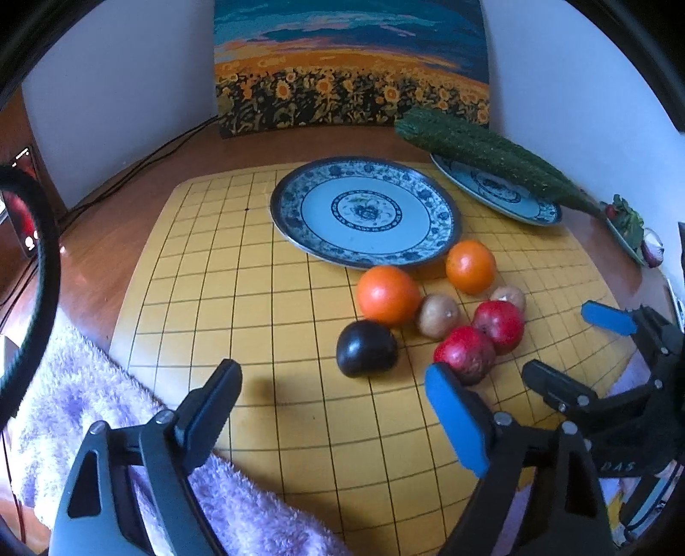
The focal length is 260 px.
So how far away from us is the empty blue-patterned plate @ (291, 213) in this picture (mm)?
I'd estimate 190 mm.
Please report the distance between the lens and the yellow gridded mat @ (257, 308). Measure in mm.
Looks like 149 mm.
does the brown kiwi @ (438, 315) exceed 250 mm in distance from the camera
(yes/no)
no
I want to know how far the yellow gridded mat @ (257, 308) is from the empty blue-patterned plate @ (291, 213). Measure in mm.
Close to 81 mm.
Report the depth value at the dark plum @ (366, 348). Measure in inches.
About 4.3 in.
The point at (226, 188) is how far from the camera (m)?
Around 0.227 m.
